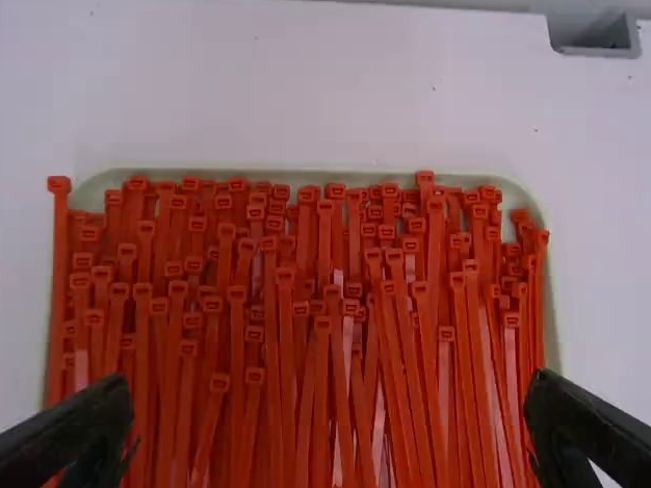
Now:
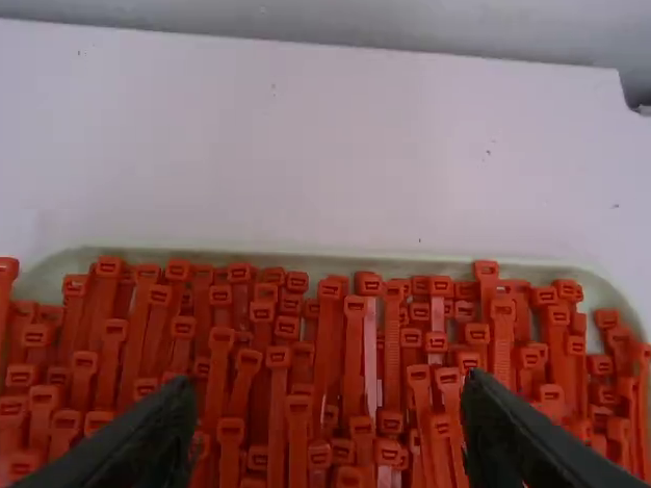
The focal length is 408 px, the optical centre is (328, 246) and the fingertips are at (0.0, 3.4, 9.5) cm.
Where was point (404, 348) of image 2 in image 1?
[363, 237]
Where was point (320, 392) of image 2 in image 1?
[300, 269]
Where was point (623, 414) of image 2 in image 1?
[523, 280]
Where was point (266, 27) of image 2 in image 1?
out of view
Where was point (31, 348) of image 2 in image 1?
[87, 241]
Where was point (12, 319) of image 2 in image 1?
[71, 222]
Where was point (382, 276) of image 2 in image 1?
[345, 185]
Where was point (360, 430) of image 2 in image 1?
[330, 292]
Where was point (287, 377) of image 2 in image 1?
[276, 258]
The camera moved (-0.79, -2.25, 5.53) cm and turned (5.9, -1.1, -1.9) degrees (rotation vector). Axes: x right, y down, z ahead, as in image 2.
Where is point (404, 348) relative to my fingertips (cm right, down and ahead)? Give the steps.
Match in image 1: (363, 237)
Lens distortion: small
Without the rotation = (363, 237) rotated by (-5.9, 1.1, 1.9) degrees = (371, 280)
Shift in y = 280 - 348 = -68 px
Pixels from centre = 280 - 246 = 34 px
Depth = (focal length * move down - pixels from centre * move ahead) / shift = (408 * (-2.25) - 34 * 5.53) / (-68) = (-918 - 188.02) / (-68) = -1106.02 / (-68) = 16.3 cm
Right of the camera = (x - centre x) * depth / focal length = (404 - 328) * 16.3 / 408 = 3.0 cm
Down from the camera = (y - centre y) * depth / focal length = (348 - 246) * 16.3 / 408 = 4.1 cm
Offset = (right, down, depth) - fingertips = (3.0, 4.1, 16.3) - (0.0, 3.4, 9.5) = (3.0, 0.7, 6.8) cm
If I closed now, would that point be between the fingertips? no
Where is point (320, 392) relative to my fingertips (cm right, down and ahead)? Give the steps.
Match in image 1: (300, 269)
Lens distortion: small
Without the rotation = (300, 269) rotated by (-5.9, 1.1, 1.9) degrees = (306, 311)
Shift in y = 311 - 392 = -81 px
Pixels from centre = 311 - 246 = 65 px
Depth = (focal length * move down - pixels from centre * move ahead) / shift = (408 * (-2.25) - 65 * 5.53) / (-81) = (-918 - 359.45) / (-81) = -1277.45 / (-81) = 15.8 cm
Right of the camera = (x - centre x) * depth / focal length = (320 - 328) * 15.8 / 408 = -0.3 cm
Down from the camera = (y - centre y) * depth / focal length = (392 - 246) * 15.8 / 408 = 5.7 cm
Offset = (right, down, depth) - fingertips = (-0.3, 5.7, 15.8) - (0.0, 3.4, 9.5) = (-0.3, 2.3, 6.3) cm
If I closed now, would that point be between the fingertips? no
